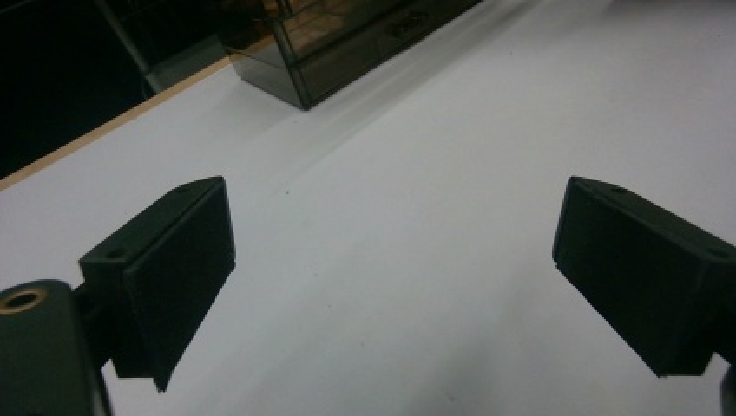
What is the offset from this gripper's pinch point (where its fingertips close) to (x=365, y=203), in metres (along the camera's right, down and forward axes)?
(-0.011, -0.005, 0.095)

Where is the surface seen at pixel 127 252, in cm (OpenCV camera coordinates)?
(-4.3, 0.8, 6.7)

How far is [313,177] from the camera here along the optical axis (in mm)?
235

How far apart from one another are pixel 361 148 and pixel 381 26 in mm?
125

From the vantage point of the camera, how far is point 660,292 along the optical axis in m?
0.069

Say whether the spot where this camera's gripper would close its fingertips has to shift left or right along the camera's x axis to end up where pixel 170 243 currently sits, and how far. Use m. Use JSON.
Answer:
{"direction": "left", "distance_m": 0.049}

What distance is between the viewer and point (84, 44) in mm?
1384

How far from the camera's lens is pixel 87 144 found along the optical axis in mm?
366

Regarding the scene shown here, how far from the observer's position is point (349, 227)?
19.6 cm

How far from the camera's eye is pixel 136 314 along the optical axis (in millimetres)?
66

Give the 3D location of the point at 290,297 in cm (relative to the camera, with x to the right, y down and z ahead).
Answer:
(-3.6, 4.1, 17.4)

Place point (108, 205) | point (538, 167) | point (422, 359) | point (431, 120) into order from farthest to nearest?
point (108, 205)
point (431, 120)
point (538, 167)
point (422, 359)

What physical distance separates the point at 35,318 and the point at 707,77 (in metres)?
0.300

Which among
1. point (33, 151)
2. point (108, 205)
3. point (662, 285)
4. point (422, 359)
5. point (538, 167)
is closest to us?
point (662, 285)

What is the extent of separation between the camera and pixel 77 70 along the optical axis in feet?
4.604

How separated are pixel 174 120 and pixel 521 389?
0.357m

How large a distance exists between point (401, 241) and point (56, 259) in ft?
0.751

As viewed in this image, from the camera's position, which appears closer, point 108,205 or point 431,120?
point 431,120

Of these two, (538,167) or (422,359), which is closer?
(422,359)

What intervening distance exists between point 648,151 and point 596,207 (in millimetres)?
133

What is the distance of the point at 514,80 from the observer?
0.842 ft

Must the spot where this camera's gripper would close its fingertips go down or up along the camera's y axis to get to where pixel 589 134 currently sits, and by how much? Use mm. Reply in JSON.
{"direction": "up", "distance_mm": 42}

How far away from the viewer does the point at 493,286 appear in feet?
0.499

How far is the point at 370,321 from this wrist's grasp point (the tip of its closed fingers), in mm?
63

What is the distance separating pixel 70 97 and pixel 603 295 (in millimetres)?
1846

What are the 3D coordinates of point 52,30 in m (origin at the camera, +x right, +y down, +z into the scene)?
(-1.110, -0.629, 1.319)

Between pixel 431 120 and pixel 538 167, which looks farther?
pixel 431 120
